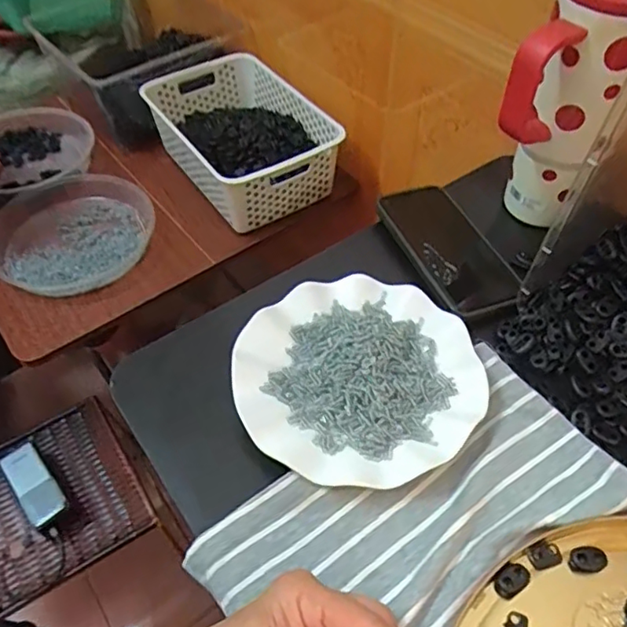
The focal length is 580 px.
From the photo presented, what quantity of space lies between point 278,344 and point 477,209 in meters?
0.284

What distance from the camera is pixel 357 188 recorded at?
0.938 m

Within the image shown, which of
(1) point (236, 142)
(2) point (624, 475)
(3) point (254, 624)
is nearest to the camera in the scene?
(3) point (254, 624)

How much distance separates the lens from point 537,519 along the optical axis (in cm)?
37.6

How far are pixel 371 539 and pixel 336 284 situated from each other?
210 mm

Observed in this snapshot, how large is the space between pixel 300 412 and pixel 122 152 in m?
0.776

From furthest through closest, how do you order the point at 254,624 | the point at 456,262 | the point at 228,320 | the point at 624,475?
the point at 456,262 → the point at 228,320 → the point at 624,475 → the point at 254,624

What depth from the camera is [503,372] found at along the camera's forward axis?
45.3 centimetres

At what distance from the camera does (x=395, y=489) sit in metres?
0.392

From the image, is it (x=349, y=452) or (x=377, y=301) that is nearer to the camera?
(x=349, y=452)

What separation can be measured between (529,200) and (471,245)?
0.102 metres

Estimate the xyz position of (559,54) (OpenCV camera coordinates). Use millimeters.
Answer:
(189, -200, 444)

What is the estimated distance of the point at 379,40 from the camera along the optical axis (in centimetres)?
82.4

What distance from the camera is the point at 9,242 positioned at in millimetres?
835

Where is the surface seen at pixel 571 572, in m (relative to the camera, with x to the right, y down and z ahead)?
(0.164, 0.164, 0.366)

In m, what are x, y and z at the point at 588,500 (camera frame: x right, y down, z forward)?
(0.182, 0.124, 0.382)

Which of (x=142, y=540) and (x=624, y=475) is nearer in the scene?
(x=624, y=475)

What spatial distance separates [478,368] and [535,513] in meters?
0.109

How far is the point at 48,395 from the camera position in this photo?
1.318 metres

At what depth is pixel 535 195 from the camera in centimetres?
54.5

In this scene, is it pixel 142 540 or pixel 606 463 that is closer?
pixel 606 463

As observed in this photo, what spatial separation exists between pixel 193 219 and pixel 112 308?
0.236 m

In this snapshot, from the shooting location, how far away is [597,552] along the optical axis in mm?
366
